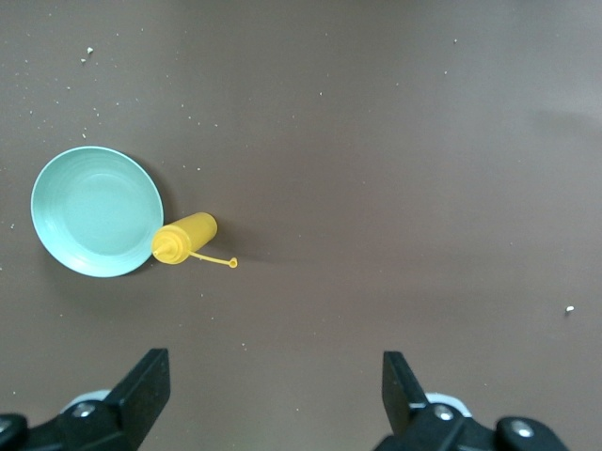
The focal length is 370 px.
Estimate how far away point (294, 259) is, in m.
0.58
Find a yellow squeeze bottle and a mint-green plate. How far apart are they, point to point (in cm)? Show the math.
Yellow squeeze bottle: pixel (179, 240), depth ≈ 42.2 cm
Mint-green plate: pixel (97, 207), depth ≈ 55.9 cm
Gap across the image ≈ 18.1 cm
Depth gap = 55.9 - 42.2 = 13.7 cm
Straight-line distance = √(gap across the image² + depth gap²) = √(18.1² + 13.7²) = 22.7 cm
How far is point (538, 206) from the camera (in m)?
0.57
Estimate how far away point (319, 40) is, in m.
0.53
